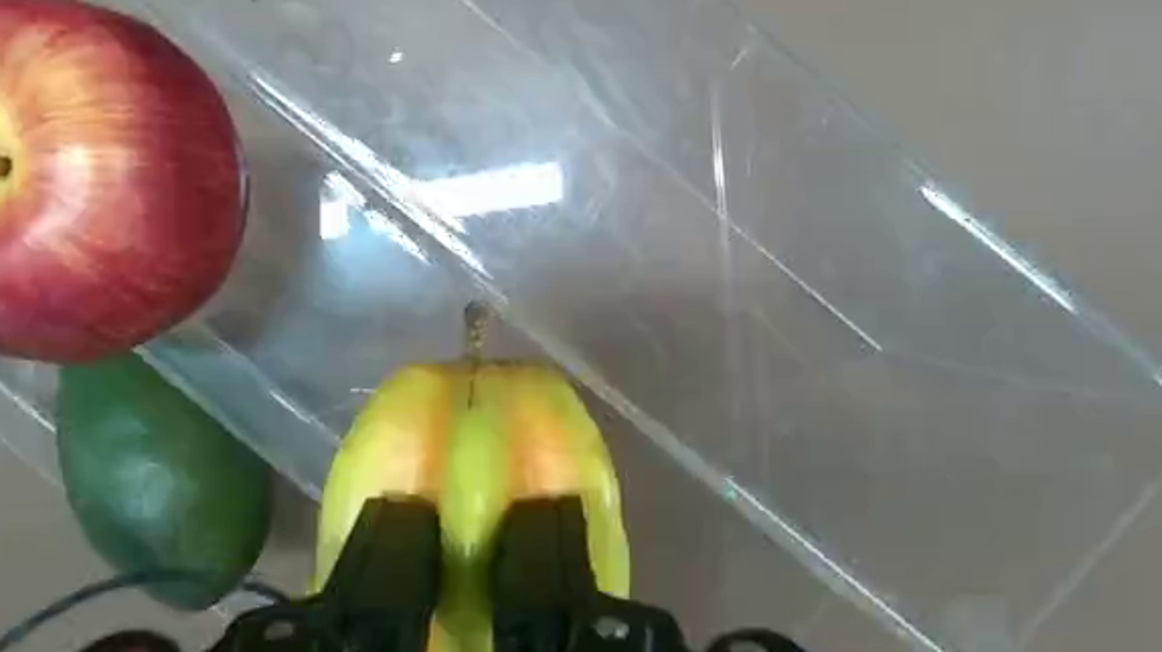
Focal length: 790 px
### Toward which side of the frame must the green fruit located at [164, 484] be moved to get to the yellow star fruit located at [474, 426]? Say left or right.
Right.

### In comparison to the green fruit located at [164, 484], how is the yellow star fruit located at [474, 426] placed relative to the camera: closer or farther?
Closer.

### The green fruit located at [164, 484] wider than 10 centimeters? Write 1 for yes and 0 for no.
0

